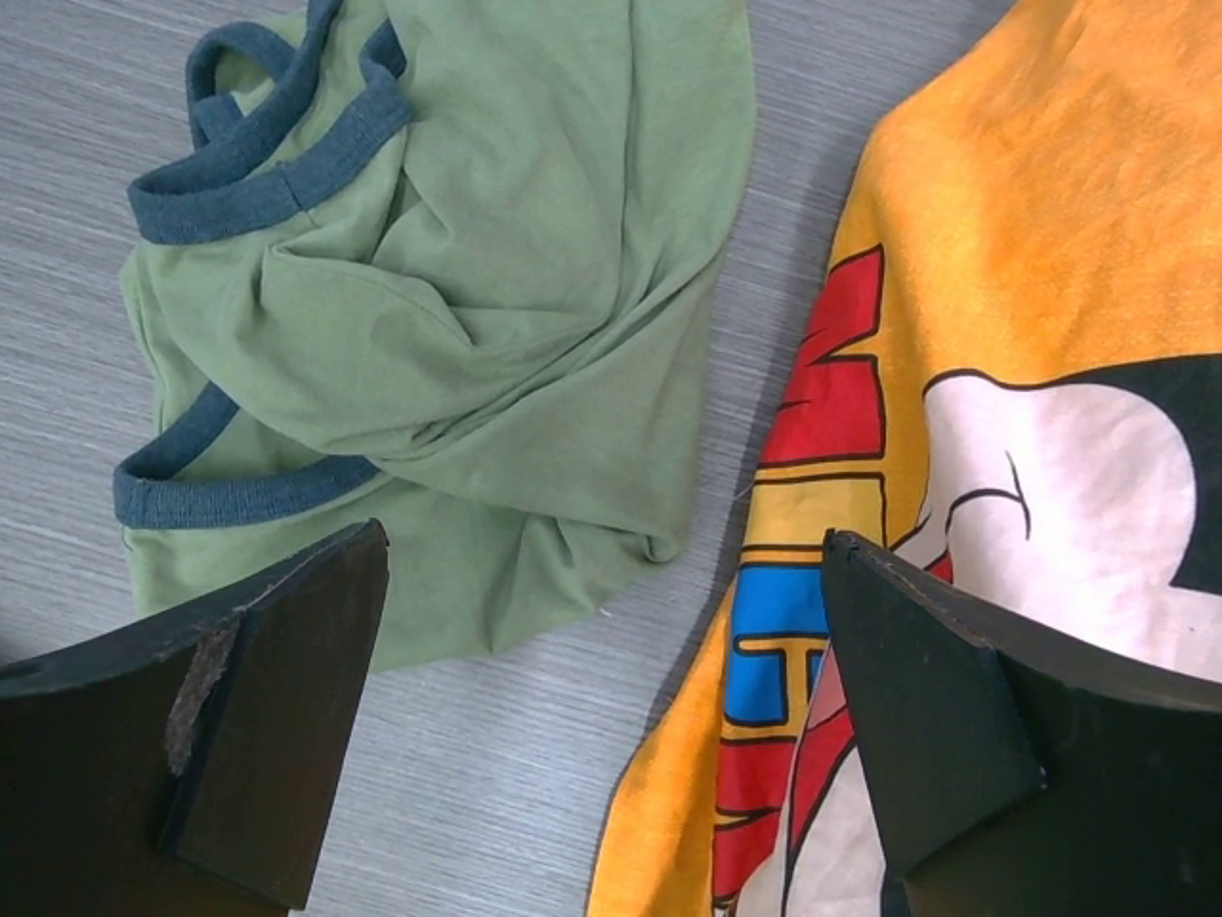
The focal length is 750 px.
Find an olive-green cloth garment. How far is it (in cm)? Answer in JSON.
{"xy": [422, 272], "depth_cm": 24.9}
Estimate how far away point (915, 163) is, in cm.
25.7
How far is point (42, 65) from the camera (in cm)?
30.4
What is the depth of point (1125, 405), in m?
0.179
